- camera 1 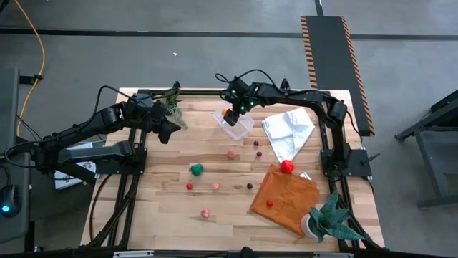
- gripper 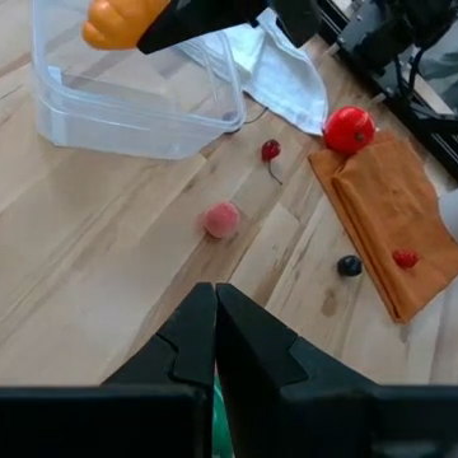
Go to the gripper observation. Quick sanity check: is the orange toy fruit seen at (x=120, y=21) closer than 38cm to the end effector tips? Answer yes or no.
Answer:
yes
